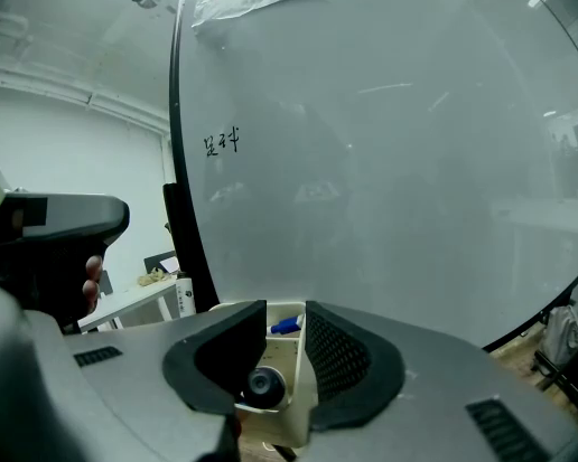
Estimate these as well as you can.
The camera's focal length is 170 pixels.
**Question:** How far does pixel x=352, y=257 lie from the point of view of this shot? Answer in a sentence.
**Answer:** Relative to the camera, pixel x=352, y=257 sits at a depth of 16.2 centimetres.

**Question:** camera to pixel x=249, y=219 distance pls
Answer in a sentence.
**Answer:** The distance between the camera and pixel x=249, y=219 comes out to 18.1 centimetres.

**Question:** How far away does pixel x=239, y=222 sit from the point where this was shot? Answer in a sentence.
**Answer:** From the viewpoint of this photo, pixel x=239, y=222 is 18.4 centimetres away.

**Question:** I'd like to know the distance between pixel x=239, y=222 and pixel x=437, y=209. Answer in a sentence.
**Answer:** The Euclidean distance from pixel x=239, y=222 to pixel x=437, y=209 measures 21.3 centimetres.

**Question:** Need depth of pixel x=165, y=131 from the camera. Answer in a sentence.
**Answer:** Pixel x=165, y=131 is at a depth of 198.7 centimetres.

